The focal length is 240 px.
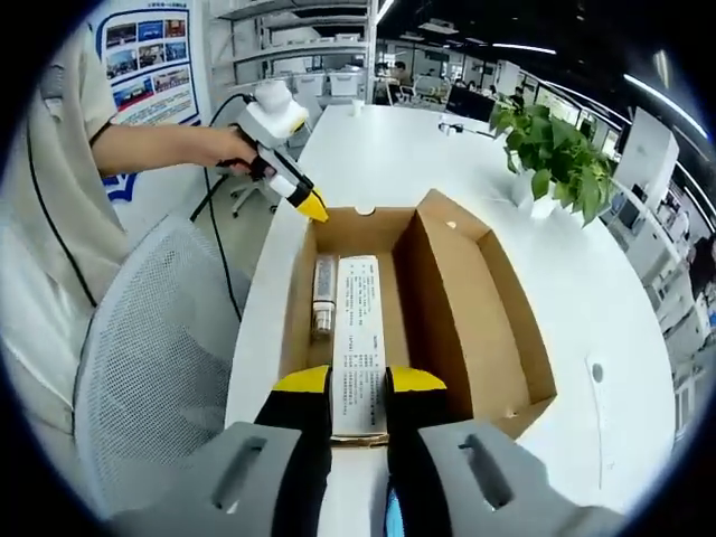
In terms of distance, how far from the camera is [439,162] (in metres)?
0.667

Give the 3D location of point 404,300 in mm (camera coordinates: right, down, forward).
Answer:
(65, 51, 330)

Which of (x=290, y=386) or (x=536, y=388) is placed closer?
(x=290, y=386)

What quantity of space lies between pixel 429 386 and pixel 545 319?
1.205ft

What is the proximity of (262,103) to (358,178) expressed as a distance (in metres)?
0.379

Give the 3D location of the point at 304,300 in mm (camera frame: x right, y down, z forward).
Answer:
(-62, 41, 265)

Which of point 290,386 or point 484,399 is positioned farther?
point 484,399

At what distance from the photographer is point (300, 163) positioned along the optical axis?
0.627 meters

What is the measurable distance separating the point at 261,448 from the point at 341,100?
89.43 inches

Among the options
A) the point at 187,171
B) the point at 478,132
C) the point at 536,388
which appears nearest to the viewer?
the point at 536,388

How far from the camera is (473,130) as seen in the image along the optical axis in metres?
1.046

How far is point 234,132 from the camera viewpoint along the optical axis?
0.769ft

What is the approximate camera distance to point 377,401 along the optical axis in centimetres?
10.1

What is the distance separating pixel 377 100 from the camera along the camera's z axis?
13.470 ft

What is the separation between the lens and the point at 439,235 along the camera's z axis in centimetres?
31.4

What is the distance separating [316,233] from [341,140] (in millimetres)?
584

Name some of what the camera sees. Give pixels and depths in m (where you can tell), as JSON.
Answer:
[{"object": "table", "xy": [604, 280]}, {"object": "shoe box", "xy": [492, 324], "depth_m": 0.257}]

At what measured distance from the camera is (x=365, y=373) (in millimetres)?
111
